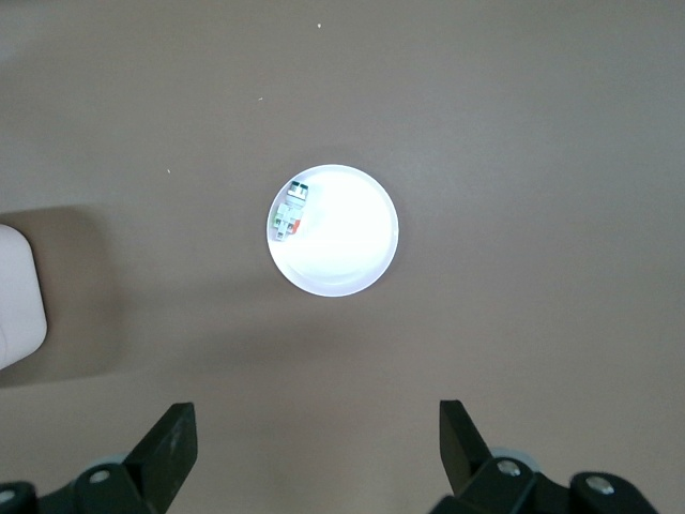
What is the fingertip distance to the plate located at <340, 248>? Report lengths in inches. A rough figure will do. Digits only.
17

